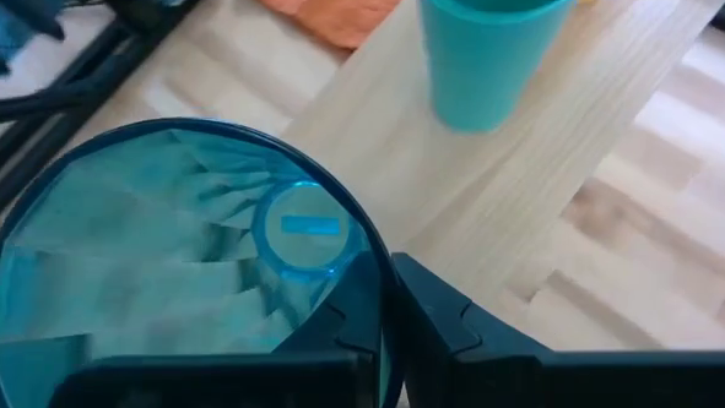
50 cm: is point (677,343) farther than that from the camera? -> No
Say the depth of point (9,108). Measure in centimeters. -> Looks like 44.9 cm.
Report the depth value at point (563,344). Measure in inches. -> The camera is 14.7 in from point (563,344).
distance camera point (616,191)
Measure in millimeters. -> The depth is 401 mm.
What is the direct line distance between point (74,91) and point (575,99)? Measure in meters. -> My estimate is 0.567 m.
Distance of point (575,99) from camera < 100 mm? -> No
